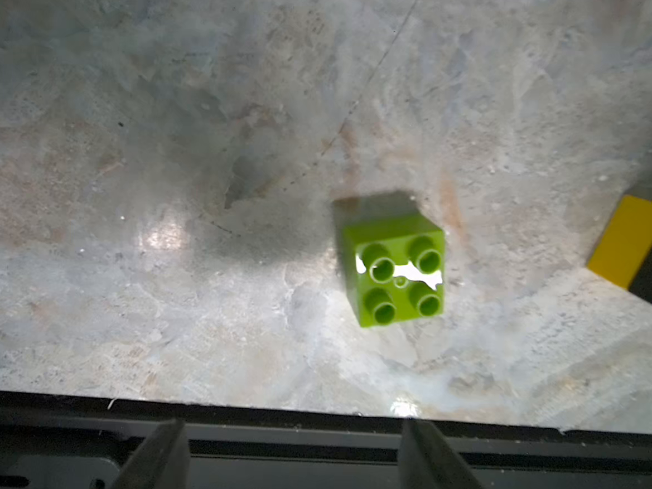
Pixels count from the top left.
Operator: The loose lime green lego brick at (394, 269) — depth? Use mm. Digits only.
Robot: 128
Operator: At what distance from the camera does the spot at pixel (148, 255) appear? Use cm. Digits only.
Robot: 13.3
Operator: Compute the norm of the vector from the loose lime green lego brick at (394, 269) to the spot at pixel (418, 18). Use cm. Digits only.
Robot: 7.7
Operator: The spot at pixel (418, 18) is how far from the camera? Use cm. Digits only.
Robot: 12.2
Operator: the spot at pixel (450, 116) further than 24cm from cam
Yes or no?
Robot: No.
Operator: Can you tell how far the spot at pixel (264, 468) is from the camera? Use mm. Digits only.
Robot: 178
